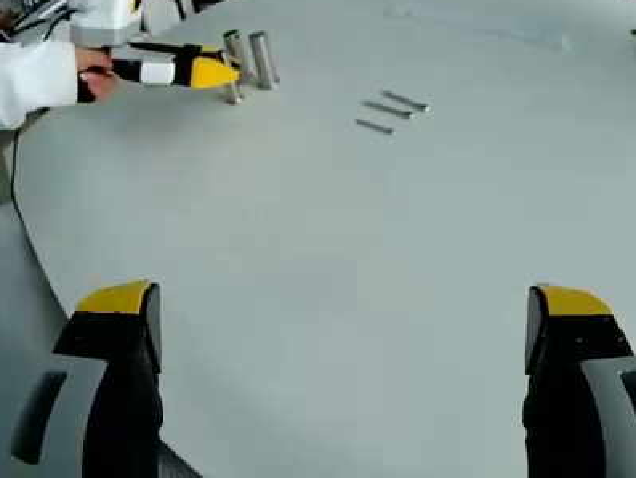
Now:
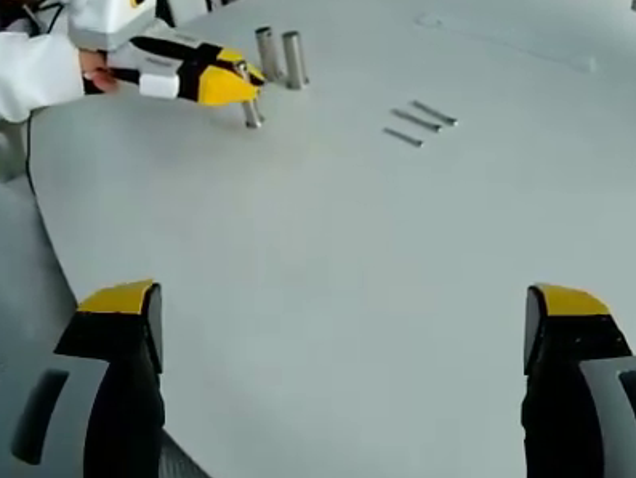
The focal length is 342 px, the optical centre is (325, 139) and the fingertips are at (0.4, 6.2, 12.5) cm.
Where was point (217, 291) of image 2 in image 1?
[206, 289]
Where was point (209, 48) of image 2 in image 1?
[191, 47]
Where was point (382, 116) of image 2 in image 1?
[354, 108]
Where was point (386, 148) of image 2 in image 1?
[364, 139]
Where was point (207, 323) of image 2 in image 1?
[198, 324]
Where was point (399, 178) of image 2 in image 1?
[379, 170]
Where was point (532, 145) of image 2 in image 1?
[509, 125]
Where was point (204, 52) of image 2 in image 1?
[188, 49]
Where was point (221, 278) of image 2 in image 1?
[210, 276]
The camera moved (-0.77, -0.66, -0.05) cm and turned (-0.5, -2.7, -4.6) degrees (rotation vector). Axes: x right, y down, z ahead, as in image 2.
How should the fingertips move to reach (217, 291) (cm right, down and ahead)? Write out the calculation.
Match in image 1: (206, 289)
Lens distortion: too large to triangulate
Depth by eye: about 19.9 cm
Right of the camera: about -7.1 cm
Down from the camera: about 9.9 cm
Offset = (right, down, depth) - fingertips = (-7.1, 9.9, 19.9) - (0.4, 6.2, 12.5) = (-7.5, 3.7, 7.4) cm
Between the fingers? no
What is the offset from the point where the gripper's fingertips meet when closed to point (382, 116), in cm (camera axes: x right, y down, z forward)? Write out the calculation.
Match in image 1: (354, 108)
Lens distortion: small
Without the rotation = (354, 108) rotated by (0.5, 2.7, 4.6) degrees = (373, 108)
Shift in x = 373 - 382 = -9 px, too small to triangulate
Depth by eye: about 32.9 cm
Right of the camera = (x - centre x) * depth / focal length = (382 - 325) * 32.9 / 342 = 5.5 cm
Down from the camera = (y - centre y) * depth / focal length = (116 - 139) * 32.9 / 342 = -2.2 cm
Offset = (right, down, depth) - fingertips = (5.5, -2.2, 32.9) - (0.4, 6.2, 12.5) = (5.1, -8.4, 20.4) cm
Between the fingers? no
